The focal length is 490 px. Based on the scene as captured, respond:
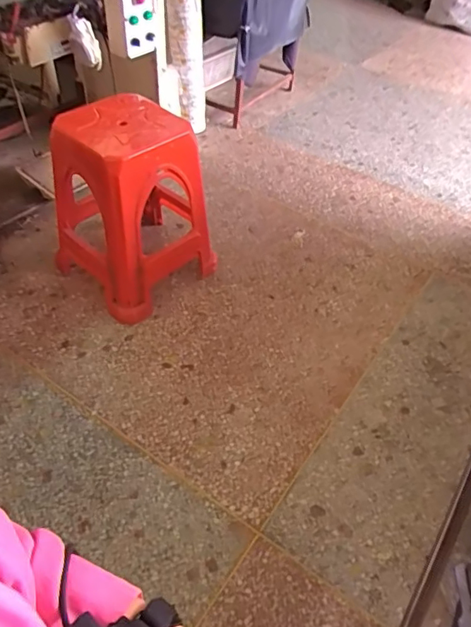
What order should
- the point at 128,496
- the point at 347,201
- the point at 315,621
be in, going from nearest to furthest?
the point at 315,621 → the point at 128,496 → the point at 347,201

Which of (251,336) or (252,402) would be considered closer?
(252,402)

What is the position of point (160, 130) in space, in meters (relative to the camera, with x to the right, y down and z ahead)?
(-0.216, -0.524, 1.412)

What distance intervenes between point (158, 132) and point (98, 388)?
74.4 centimetres

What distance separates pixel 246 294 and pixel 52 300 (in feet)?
2.127

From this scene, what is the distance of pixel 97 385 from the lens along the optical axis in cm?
139.8

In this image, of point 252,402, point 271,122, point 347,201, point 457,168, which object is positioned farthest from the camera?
point 271,122

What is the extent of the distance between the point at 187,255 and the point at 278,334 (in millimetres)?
385

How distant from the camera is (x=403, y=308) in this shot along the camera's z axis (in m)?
1.636

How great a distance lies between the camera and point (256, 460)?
4.096 feet

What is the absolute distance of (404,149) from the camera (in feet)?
7.742

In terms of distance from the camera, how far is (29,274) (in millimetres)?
1720

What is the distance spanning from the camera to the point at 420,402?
1.382 meters

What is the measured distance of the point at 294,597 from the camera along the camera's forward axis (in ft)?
3.367

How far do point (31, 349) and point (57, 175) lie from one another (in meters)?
0.534

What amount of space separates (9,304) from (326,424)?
108.7cm

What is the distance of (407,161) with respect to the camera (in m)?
2.320

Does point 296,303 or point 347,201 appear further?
point 347,201

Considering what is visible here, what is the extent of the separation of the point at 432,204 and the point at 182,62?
1326 mm

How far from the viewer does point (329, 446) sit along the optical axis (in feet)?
4.193

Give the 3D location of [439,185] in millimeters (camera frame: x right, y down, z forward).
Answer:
(890, -559, 2158)

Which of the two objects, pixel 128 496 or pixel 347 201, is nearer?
pixel 128 496

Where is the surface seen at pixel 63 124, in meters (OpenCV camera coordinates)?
(-0.496, -0.545, 1.424)
